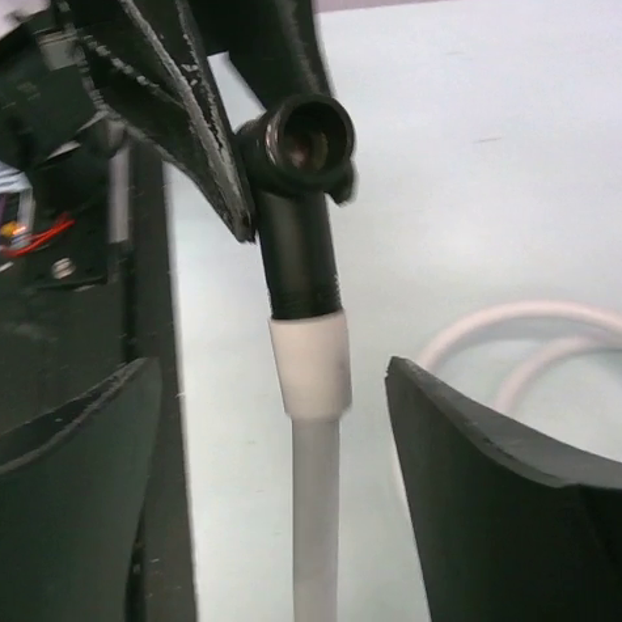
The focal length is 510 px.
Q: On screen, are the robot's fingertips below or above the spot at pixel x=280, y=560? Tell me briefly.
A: The robot's fingertips appear above the spot at pixel x=280, y=560 in the frame.
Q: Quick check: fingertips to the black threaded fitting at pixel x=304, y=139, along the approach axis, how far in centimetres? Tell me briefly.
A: Around 3.1 centimetres forward.
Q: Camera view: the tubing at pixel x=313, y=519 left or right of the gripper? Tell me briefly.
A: My answer: right.
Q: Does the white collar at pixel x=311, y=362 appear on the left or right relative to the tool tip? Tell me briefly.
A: My answer: right.
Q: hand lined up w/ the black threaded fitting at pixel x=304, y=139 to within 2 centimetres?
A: No
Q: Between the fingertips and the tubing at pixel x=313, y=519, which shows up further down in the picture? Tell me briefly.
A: The tubing at pixel x=313, y=519 is further down in the picture.
